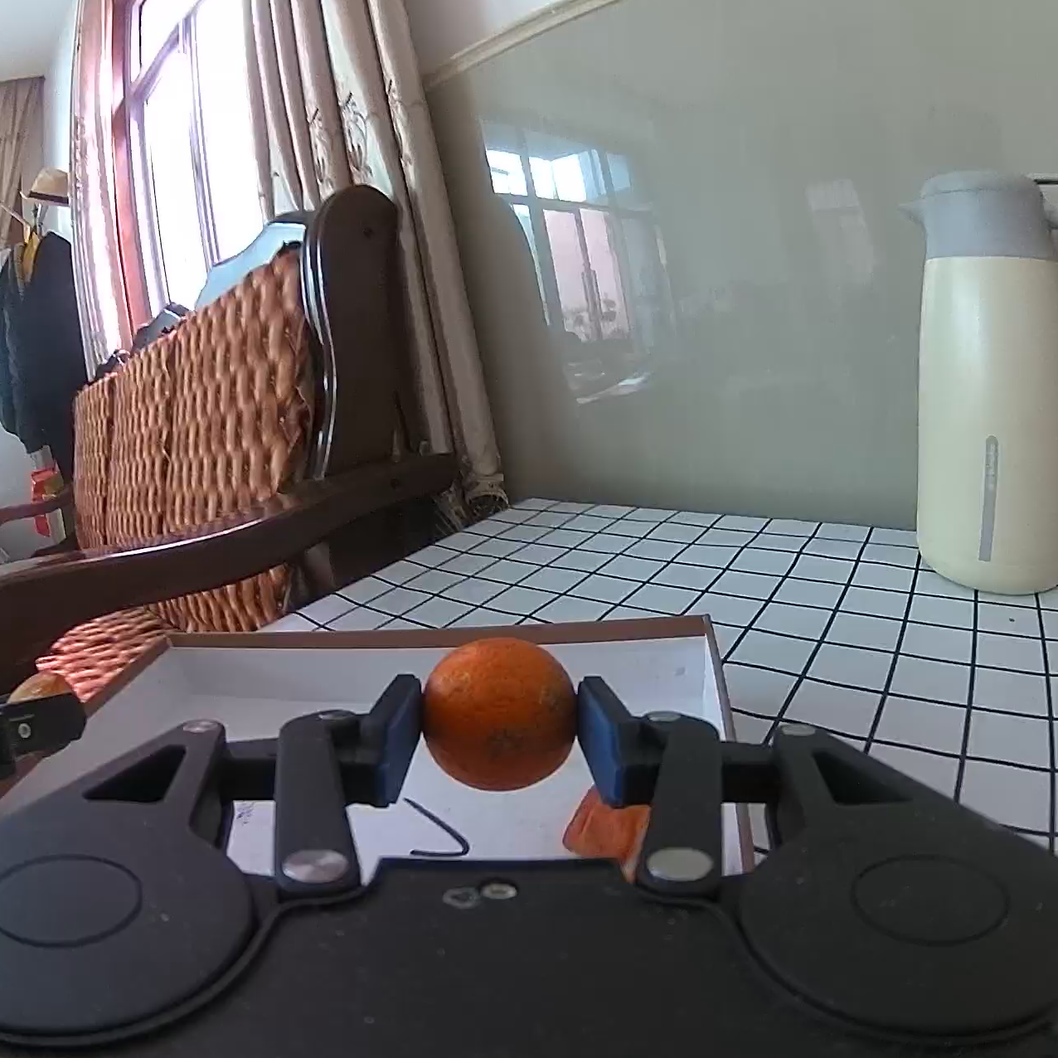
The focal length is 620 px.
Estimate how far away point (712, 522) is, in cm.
53.4
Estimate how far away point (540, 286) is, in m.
0.641
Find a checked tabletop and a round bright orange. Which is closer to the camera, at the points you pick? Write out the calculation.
Checked tabletop: at (887, 643), depth: about 30.0 cm
Round bright orange: at (501, 713), depth: about 12.1 cm
Compare the depths: 12.1 < 30.0
Answer: round bright orange
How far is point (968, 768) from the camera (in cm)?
19.6
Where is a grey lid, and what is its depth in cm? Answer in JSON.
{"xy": [987, 220], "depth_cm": 24.6}
